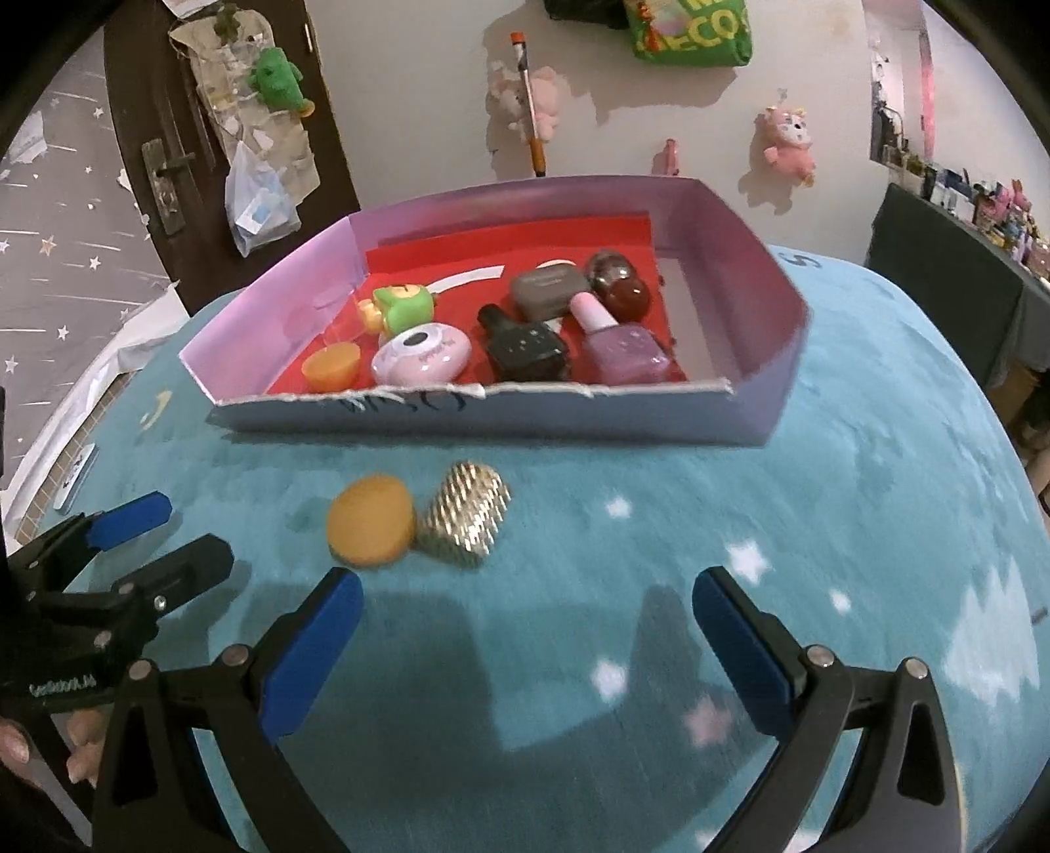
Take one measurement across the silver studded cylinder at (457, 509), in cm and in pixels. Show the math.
True size ≈ 2.4 cm
Edges: (433, 500), (498, 526)
Apparent size = sqrt((498 - 433)^2 + (526 - 500)^2) = 70 px
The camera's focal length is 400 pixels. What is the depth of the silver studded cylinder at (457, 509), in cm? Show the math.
Depth = focal length * true size / apparent size = 400 * 2.4 / 70 = 13.7 cm
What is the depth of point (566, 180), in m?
0.261
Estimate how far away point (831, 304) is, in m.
0.223
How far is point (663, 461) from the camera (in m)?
0.158
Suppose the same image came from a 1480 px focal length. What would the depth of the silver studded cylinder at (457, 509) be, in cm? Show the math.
Depth = focal length * true size / apparent size = 1480 * 2.4 / 70 = 50.7 cm
